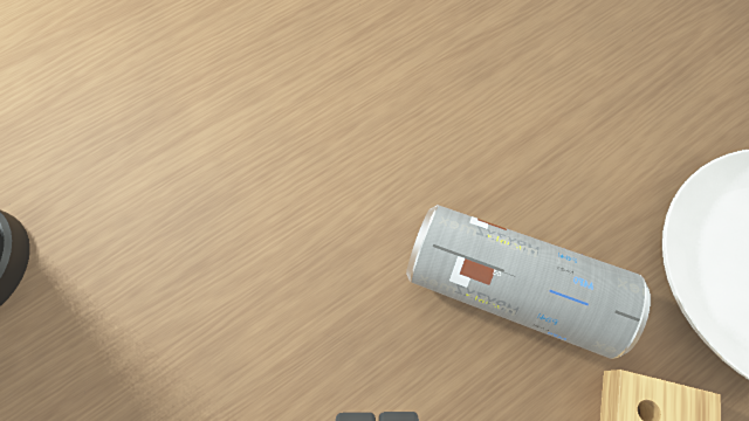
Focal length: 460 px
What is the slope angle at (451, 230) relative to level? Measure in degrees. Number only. 12
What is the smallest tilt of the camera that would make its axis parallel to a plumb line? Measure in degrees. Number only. 22
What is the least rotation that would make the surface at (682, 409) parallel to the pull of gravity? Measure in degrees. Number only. 90
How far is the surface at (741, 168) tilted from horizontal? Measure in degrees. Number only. 32
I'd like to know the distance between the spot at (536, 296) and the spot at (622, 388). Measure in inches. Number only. 3
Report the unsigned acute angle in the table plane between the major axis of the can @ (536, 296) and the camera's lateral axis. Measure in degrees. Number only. 22
